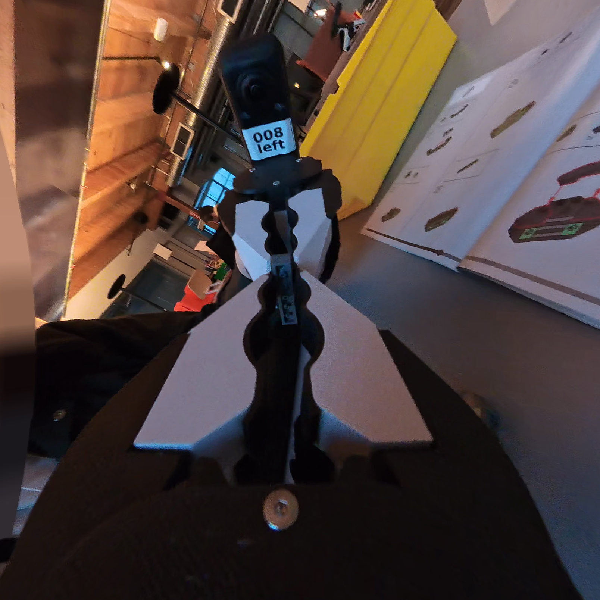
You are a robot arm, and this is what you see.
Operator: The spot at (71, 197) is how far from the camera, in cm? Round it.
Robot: The spot at (71, 197) sits about 314 centimetres away.
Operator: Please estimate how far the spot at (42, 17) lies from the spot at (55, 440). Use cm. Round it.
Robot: They're about 341 centimetres apart.
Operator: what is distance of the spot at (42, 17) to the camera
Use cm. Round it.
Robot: Somewhere near 218 centimetres.
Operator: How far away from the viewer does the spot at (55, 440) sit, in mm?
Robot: Maybe 294 millimetres.
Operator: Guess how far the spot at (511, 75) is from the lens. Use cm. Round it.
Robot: The spot at (511, 75) sits about 25 centimetres away.
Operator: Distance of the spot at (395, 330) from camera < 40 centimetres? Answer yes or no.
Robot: yes
